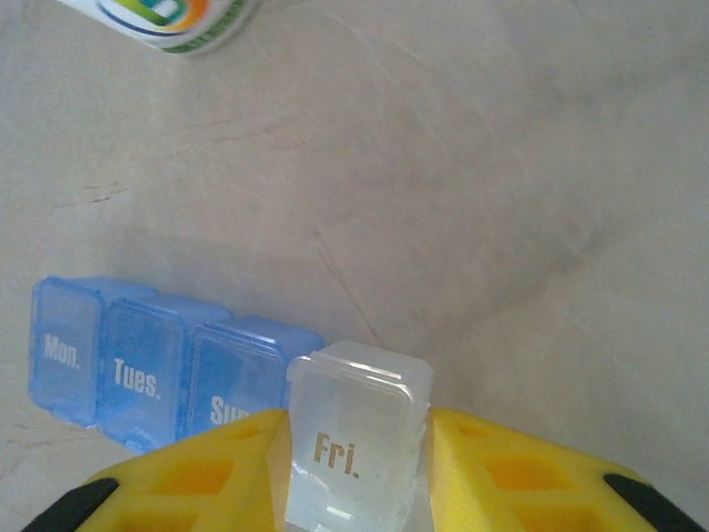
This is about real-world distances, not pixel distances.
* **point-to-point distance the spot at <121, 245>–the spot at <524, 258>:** 12.2 centimeters
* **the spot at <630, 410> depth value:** 9.0 centimeters
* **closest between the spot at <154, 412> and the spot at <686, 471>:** The spot at <686, 471>
